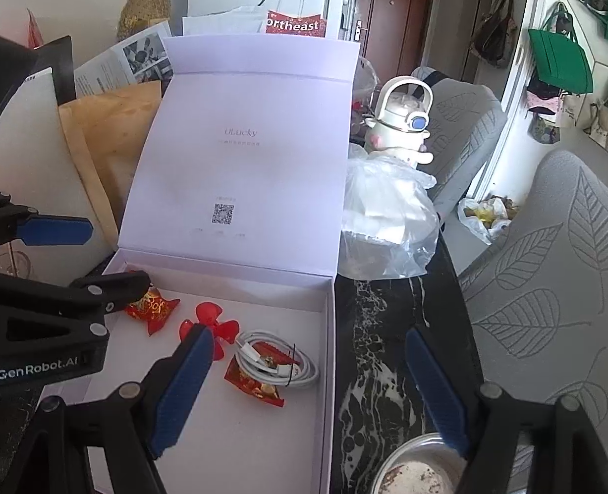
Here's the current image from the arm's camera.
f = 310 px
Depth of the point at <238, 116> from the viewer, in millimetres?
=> Around 301 millimetres.
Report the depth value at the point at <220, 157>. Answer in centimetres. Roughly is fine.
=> Around 29 centimetres.
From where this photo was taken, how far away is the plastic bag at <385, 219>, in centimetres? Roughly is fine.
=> Around 29 centimetres.
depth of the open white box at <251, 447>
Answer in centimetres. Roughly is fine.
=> Around 20 centimetres.
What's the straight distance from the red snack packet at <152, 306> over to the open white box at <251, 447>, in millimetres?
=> Around 157 millimetres.
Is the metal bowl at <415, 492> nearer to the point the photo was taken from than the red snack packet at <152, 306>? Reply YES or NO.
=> YES.
